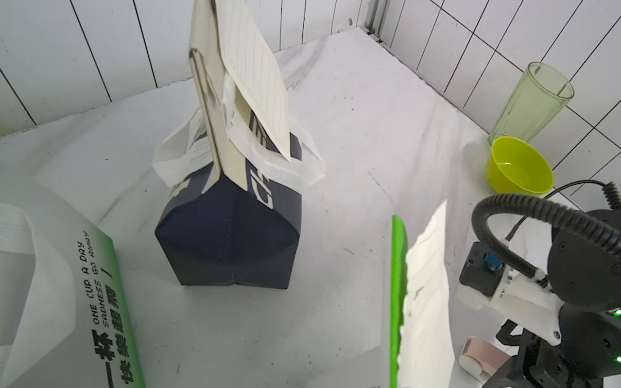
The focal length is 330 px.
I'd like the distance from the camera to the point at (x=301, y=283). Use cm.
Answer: That's 35.7 cm.
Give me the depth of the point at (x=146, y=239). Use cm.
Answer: 36.6 cm from the camera.
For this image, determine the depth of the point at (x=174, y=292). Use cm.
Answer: Approximately 33.9 cm.
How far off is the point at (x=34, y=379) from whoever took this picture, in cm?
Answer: 18.7 cm, roughly.
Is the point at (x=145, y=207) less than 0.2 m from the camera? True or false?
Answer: false
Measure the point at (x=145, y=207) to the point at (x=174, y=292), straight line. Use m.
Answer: They're about 0.097 m apart.
